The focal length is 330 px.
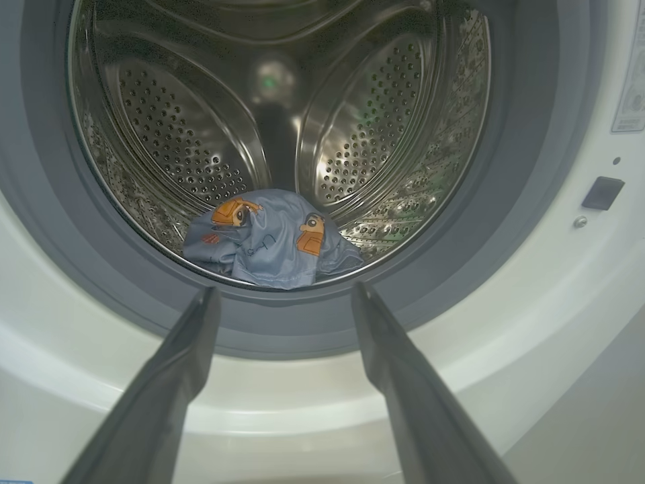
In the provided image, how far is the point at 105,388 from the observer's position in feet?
0.781

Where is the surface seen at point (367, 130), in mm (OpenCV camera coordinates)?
(69, -170, 508)

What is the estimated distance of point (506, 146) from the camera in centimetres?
21.1

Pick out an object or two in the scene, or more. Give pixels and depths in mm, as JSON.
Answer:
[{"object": "clothes", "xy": [269, 238], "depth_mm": 310}]

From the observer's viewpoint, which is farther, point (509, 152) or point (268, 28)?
point (268, 28)

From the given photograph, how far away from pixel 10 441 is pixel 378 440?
32.4 cm

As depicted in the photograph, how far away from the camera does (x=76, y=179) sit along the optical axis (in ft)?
0.600

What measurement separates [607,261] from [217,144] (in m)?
0.449

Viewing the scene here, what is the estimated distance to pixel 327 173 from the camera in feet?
1.743

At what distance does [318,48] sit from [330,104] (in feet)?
0.256

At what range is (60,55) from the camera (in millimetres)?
149

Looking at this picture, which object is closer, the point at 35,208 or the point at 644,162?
the point at 35,208

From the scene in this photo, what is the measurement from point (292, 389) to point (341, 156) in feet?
1.179

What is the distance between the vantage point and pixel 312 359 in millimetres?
269

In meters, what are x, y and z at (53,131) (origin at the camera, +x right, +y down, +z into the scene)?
(-0.142, -0.058, 0.158)

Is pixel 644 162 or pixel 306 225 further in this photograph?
pixel 306 225

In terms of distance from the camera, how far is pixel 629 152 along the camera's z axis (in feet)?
0.663

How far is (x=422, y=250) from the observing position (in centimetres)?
27.0
